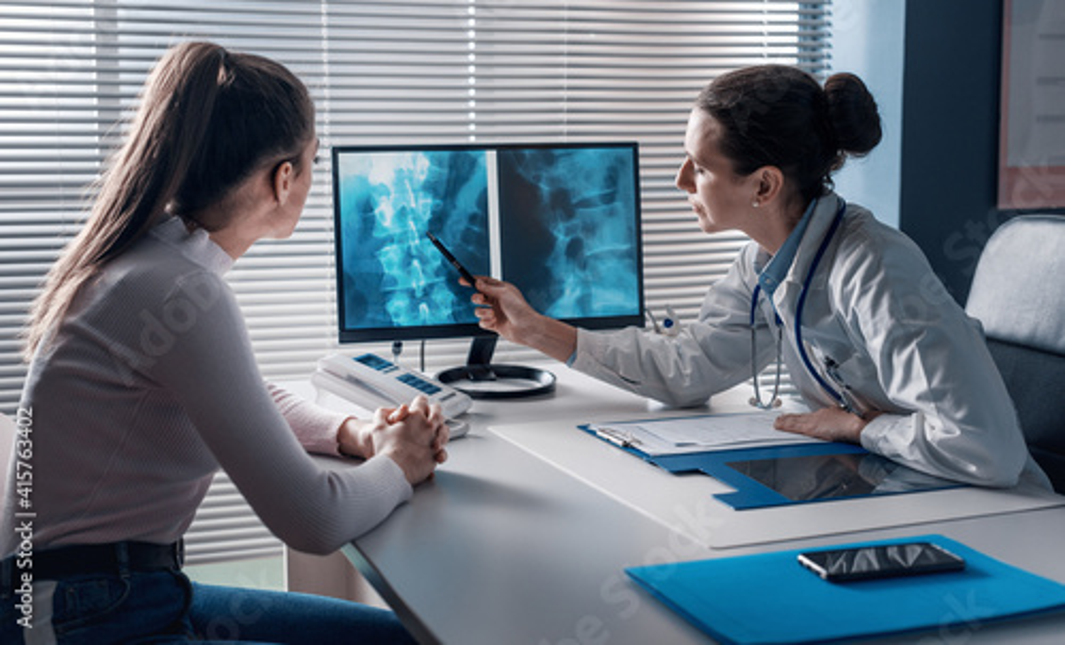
I'm curious how wide the computer monitor at (486, 233) is. Just about 0.46 meters.
